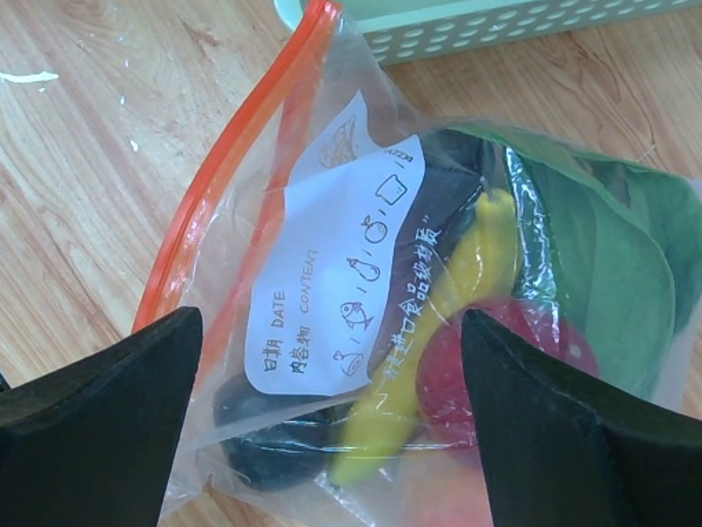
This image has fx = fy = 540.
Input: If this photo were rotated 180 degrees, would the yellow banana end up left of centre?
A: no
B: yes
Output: B: yes
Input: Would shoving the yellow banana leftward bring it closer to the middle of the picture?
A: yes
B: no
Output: A: yes
